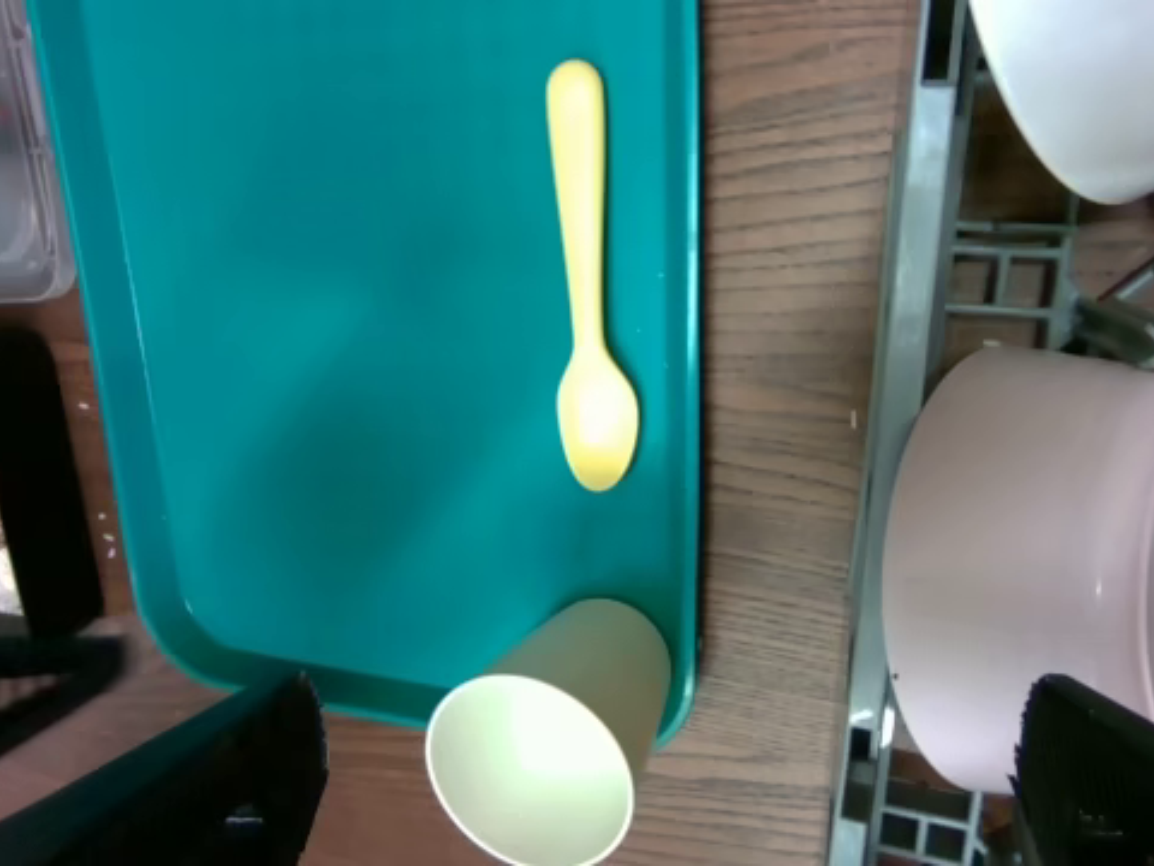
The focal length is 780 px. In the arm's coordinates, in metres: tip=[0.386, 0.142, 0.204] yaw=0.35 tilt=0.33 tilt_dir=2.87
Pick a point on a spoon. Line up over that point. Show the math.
Spoon: at (597, 400)
Going straight down, the gripper lands at: (824, 396)
Gap right in the image ~ -0.086 m
Gap up in the image ~ -0.004 m
Image right, in the arm's axes = (cos(yaw), sin(yaw)) = (cos(0.35), sin(0.35)) = (0.939, 0.343)
Image up, in the arm's axes = (-sin(yaw), cos(yaw)) = (-0.343, 0.939)
Move = gap right * image right + gap up * image up = -0.086 * (0.939, 0.343) + (-0.004) * (-0.343, 0.939) = (-0.079, -0.033) m
New position = tip + move = (0.386, 0.142) + (-0.079, -0.033) = (0.307, 0.109) m
Distance to move = sqrt((-0.079)**2 + (-0.033)**2) = 0.086 m
Lined up before moving (within 0.02 m)? 0.086 >= 0.02, so no
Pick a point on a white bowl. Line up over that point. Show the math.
White bowl: at (1078, 537)
Going straight down, the gripper lands at: (824, 396)
Gap right in the image ~ 0.061 m
Gap up in the image ~ 0.000 m
Image right, in the arm's axes = (cos(yaw), sin(yaw)) = (cos(0.35), sin(0.35)) = (0.939, 0.343)
Image up, in the arm's axes = (-sin(yaw), cos(yaw)) = (-0.343, 0.939)
Move = gap right * image right + gap up * image up = 0.061 * (0.939, 0.343) + 0.000 * (-0.343, 0.939) = (0.057, 0.021) m
New position = tip + move = (0.386, 0.142) + (0.057, 0.021) = (0.443, 0.163) m
Distance to move = sqrt(0.057**2 + 0.021**2) = 0.061 m
Lined up before moving (within 0.02 m)? 0.061 >= 0.02, so no
